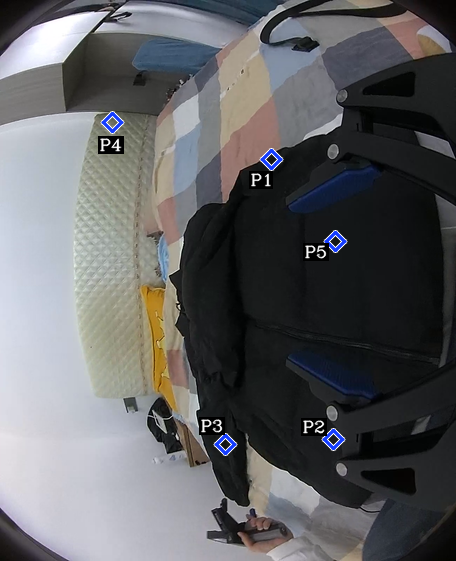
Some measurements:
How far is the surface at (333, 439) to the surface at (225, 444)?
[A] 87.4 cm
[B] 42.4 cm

B

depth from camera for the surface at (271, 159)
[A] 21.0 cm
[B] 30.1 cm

B

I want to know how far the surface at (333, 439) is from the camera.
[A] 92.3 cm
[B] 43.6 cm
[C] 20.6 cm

C

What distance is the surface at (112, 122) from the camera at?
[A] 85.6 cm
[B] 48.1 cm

A

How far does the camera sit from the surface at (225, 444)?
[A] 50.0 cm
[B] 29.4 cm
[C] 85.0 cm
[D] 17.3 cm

A

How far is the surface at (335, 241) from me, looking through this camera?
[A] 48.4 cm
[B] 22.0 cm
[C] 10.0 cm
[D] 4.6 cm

B

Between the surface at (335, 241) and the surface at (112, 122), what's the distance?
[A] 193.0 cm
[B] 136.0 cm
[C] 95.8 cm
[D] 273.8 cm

B

